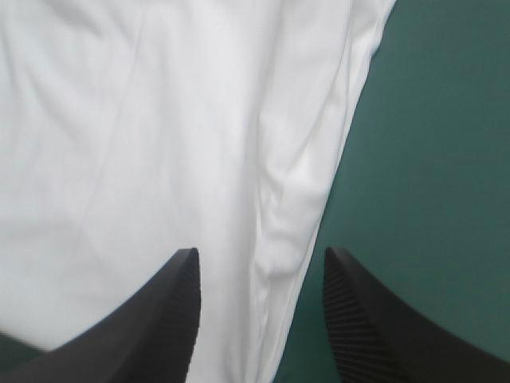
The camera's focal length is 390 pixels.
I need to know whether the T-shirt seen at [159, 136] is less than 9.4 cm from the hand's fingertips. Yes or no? no
